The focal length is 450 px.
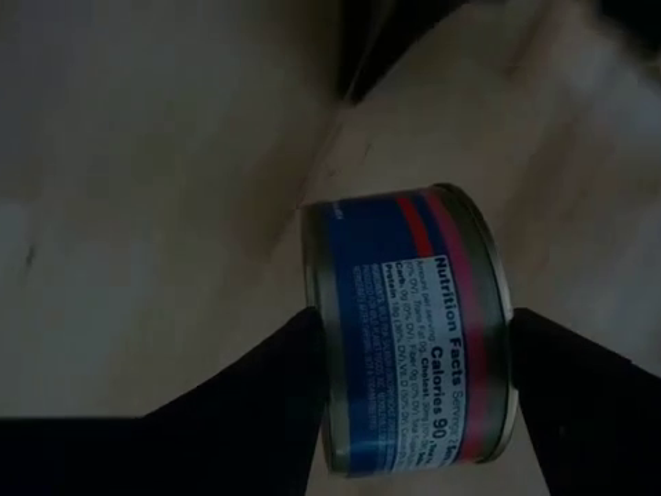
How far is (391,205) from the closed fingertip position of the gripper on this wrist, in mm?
30

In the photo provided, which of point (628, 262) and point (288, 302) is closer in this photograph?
point (288, 302)

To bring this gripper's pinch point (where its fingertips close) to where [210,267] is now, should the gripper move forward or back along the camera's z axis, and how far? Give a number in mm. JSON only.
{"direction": "forward", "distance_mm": 105}

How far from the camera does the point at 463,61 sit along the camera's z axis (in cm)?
22.6

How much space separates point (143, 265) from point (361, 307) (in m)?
0.141

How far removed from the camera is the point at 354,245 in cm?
9.9

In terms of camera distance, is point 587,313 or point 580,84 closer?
point 580,84

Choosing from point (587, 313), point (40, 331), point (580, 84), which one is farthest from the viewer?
point (587, 313)

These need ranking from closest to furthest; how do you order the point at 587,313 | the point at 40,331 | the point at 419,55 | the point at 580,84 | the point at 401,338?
the point at 401,338
the point at 40,331
the point at 419,55
the point at 580,84
the point at 587,313

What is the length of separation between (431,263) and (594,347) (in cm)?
3.6

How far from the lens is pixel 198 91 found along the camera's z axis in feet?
0.636

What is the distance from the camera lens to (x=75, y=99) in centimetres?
18.2

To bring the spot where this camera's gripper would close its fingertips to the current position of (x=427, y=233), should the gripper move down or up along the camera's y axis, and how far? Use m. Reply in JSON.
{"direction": "up", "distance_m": 0.023}

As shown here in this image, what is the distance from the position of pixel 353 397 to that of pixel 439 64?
188 millimetres

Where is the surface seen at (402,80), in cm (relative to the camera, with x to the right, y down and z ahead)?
(3.6, -8.3, 21.9)

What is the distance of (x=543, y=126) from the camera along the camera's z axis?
25.1 centimetres

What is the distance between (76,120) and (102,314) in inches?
3.19

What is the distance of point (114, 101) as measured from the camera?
18.6 cm

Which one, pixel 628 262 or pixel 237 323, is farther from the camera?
pixel 628 262

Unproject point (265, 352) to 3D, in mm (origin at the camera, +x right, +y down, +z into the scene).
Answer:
(-11, 18, 81)

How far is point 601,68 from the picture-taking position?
0.254 metres

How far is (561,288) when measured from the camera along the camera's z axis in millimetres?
285

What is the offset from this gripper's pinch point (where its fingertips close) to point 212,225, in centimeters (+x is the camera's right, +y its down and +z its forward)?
(-7.4, -3.0, 10.1)

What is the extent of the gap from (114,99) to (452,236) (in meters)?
0.152

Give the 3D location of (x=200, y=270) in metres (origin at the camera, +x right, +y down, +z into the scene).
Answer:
(-0.059, 0.010, 0.211)

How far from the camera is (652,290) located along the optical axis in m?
0.316
